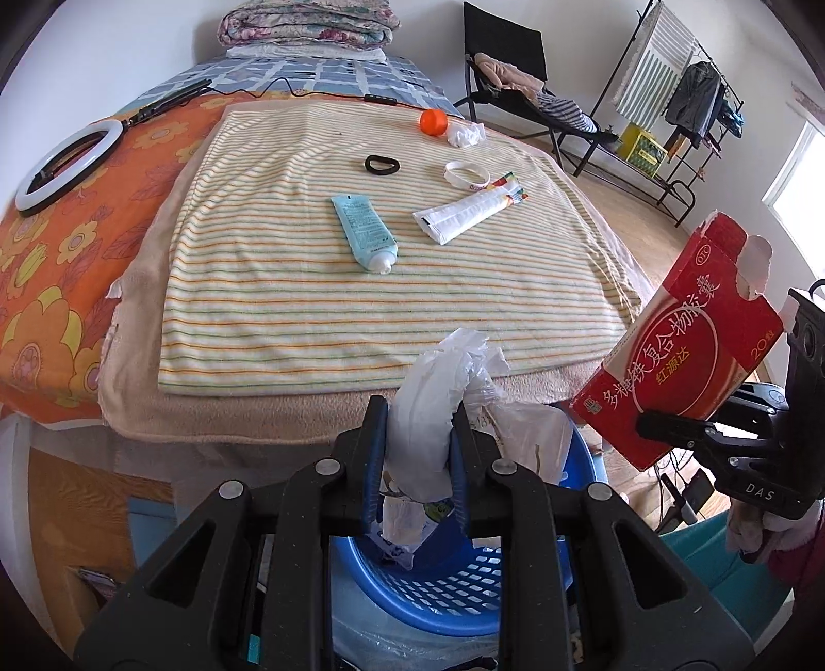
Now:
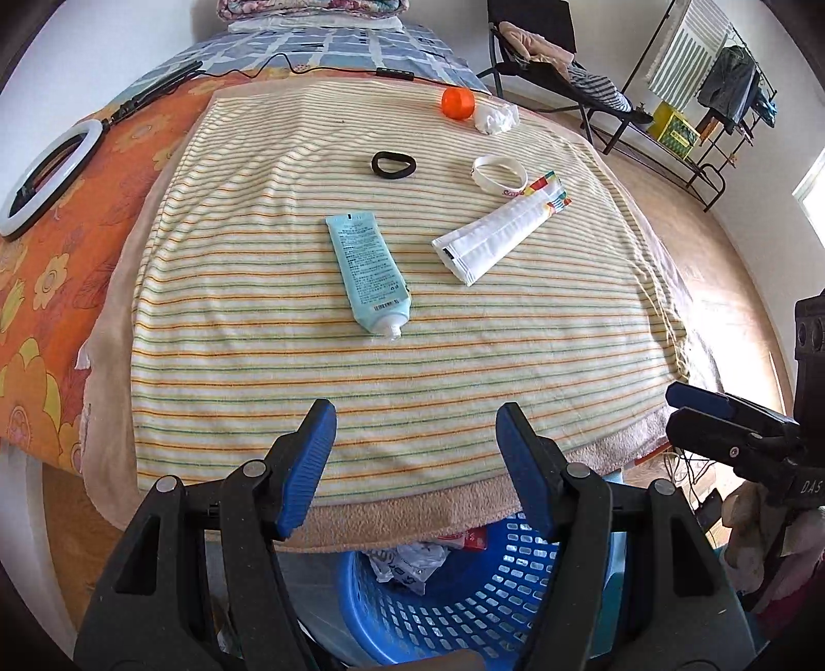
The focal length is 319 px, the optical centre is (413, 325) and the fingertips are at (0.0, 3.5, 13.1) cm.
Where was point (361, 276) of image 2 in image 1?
[360, 232]
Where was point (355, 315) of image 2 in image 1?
[355, 256]
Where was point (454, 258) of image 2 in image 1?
[429, 224]
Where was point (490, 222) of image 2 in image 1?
[457, 204]
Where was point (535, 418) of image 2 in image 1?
[501, 340]
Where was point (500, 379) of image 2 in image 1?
[470, 309]
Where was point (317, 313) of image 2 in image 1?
[326, 255]
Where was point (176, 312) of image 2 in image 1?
[210, 252]
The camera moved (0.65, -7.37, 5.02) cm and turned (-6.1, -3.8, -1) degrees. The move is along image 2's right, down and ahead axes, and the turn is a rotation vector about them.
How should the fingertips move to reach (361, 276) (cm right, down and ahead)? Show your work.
Match in image 1: (360, 232)
Lens distortion: small
Corrected for the turn = (360, 232) rotated by (6.1, 3.8, 1) degrees = (382, 194)
Shift in y = 194 - 276 = -82 px
Pixels from centre = 194 - 325 = -131 px
Depth = (focal length * move down - pixels from centre * move ahead) / shift = (319 * (-7.37) - (-131) * 5.02) / (-82) = (-2351.03 - (-657.62)) / (-82) = -1693.41 / (-82) = 20.7 cm
Right of the camera = (x - centre x) * depth / focal length = (361 - 413) * 20.7 / 319 = -3.4 cm
Down from the camera = (y - centre y) * depth / focal length = (276 - 325) * 20.7 / 319 = -3.2 cm
Offset = (right, down, depth) - fingertips = (-3.4, -3.2, 20.7) - (0.0, 3.5, 13.1) = (-3.4, -6.7, 7.6) cm
Between the fingers? no
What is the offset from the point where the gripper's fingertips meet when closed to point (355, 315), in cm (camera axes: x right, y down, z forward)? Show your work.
Match in image 1: (355, 256)
Lens distortion: small
Corrected for the turn = (355, 256) rotated by (6.1, 3.8, 1) degrees = (377, 219)
Shift in y = 219 - 315 = -96 px
Pixels from centre = 219 - 325 = -106 px
Depth = (focal length * move down - pixels from centre * move ahead) / shift = (319 * (-7.37) - (-106) * 5.02) / (-96) = (-2351.03 - (-532.12)) / (-96) = -1818.91 / (-96) = 18.9 cm
Right of the camera = (x - centre x) * depth / focal length = (355 - 413) * 18.9 / 319 = -3.4 cm
Down from the camera = (y - centre y) * depth / focal length = (315 - 325) * 18.9 / 319 = -0.6 cm
Offset = (right, down, depth) - fingertips = (-3.4, -0.6, 18.9) - (0.0, 3.5, 13.1) = (-3.4, -4.1, 5.8) cm
Between the fingers? no
